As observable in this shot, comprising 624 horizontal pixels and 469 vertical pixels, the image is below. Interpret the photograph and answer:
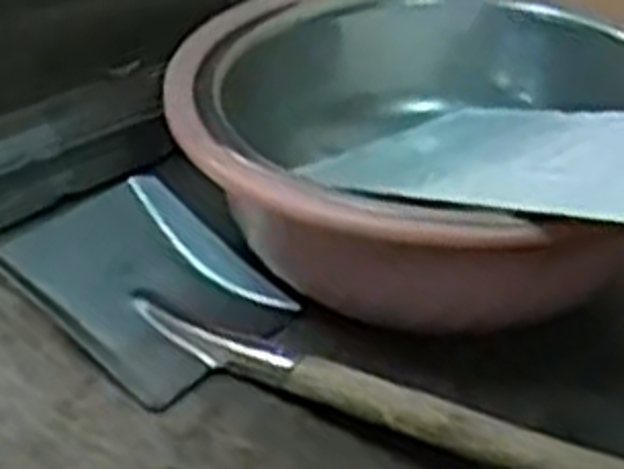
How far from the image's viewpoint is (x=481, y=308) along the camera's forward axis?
0.819m

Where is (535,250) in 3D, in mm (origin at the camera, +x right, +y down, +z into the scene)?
(129, 9, 753)

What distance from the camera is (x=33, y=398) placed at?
2.696 ft

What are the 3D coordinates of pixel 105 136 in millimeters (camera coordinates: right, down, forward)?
(-154, -73, 992)

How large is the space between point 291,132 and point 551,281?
0.266m

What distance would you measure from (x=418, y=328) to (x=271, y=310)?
0.336 ft

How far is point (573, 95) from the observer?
3.233 feet

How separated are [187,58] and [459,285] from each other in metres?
0.272

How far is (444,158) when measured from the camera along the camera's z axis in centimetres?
89.6

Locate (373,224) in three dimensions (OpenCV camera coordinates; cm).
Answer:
(3.6, -0.6, 75.5)

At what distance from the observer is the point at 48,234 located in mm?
903

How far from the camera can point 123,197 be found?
0.941 metres

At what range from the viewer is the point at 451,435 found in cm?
71.5

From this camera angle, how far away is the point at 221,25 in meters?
0.999

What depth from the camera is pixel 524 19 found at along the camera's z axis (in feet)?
3.280

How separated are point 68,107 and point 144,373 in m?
0.248

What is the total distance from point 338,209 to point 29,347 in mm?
237
